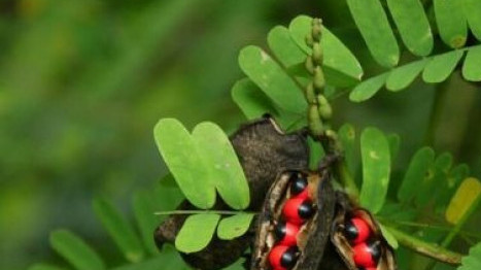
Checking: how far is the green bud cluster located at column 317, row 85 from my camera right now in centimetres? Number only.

34

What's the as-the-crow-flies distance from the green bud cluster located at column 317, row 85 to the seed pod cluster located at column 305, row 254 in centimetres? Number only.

3

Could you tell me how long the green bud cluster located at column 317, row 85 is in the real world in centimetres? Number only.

2

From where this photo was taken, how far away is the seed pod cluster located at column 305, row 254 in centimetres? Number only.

32

